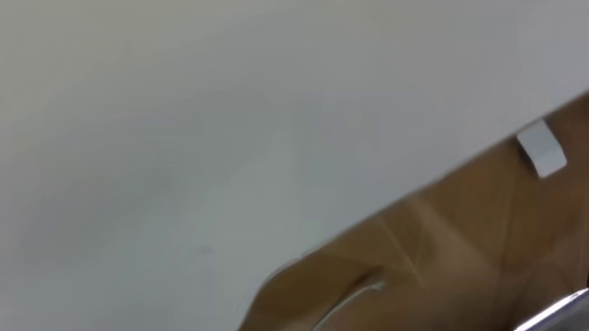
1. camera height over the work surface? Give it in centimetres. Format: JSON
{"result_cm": 44.9}
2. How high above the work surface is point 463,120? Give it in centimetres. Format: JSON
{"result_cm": 0.0}
